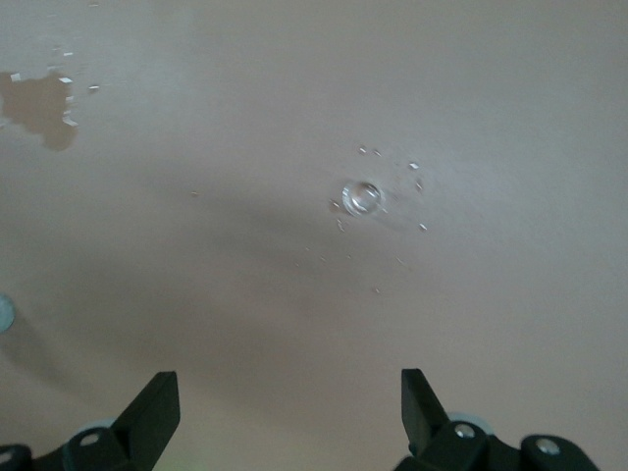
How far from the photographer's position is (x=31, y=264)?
0.655 metres

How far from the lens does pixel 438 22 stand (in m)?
0.494

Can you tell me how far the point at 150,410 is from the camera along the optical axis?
12.3 cm

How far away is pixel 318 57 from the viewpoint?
0.527m

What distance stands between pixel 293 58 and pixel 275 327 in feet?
1.302

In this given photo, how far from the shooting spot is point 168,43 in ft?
1.849

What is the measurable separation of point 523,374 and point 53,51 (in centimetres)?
86.3

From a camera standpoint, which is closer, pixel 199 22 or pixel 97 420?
pixel 199 22

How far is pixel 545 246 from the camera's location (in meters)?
0.502

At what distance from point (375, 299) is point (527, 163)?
0.900 feet

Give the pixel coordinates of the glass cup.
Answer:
(363, 196)

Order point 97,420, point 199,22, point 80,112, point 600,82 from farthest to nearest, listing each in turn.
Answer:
point 97,420, point 80,112, point 199,22, point 600,82

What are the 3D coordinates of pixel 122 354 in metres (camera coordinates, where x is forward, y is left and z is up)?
(0.643, 0.331, -0.201)

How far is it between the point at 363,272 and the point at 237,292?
198 millimetres

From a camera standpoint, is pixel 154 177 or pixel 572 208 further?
pixel 154 177

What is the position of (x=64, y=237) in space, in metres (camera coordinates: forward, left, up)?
(0.637, 0.426, -0.002)

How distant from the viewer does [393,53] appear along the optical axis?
50.9 centimetres

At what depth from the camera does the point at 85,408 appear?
670mm
